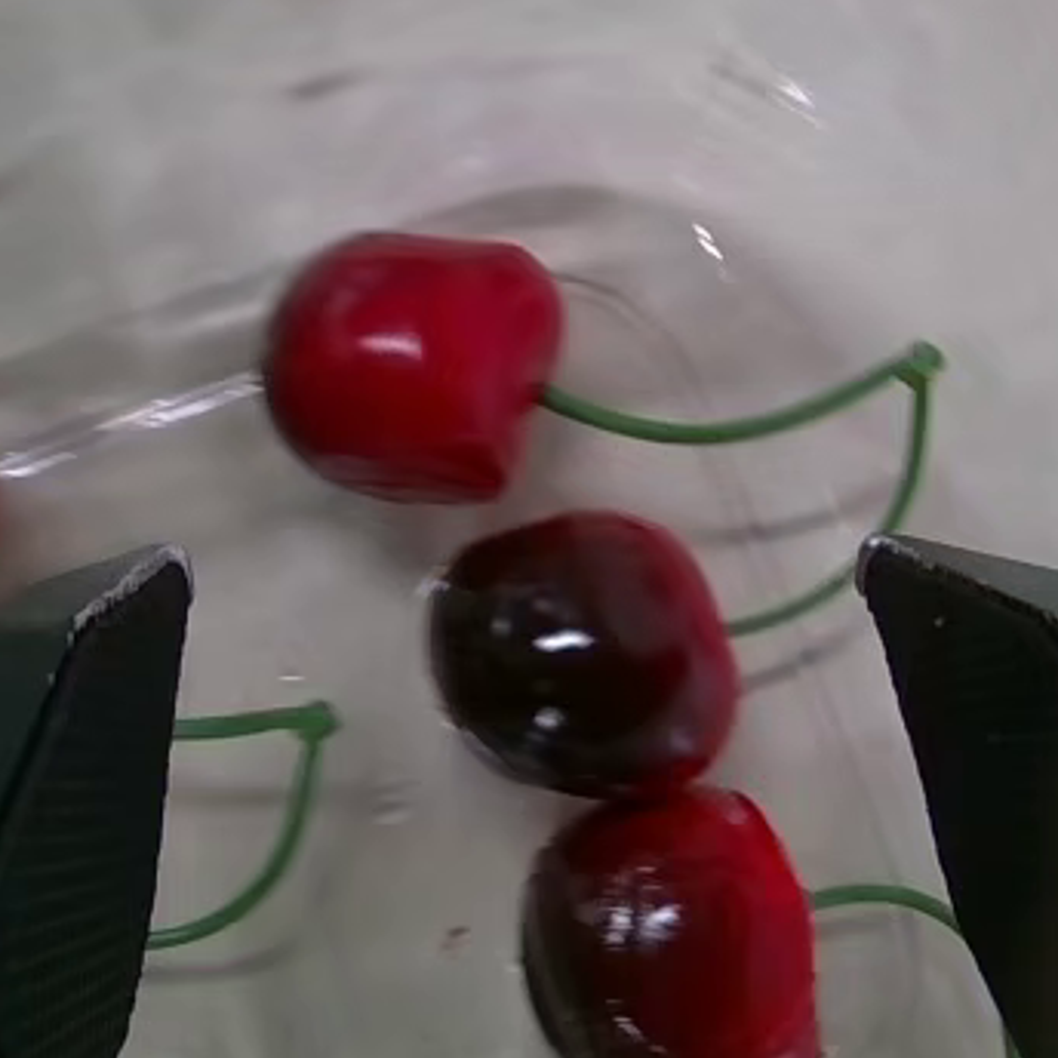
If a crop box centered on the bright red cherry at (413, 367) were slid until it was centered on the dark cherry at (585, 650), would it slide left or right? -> right
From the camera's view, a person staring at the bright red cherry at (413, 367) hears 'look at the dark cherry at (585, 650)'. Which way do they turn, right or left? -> right
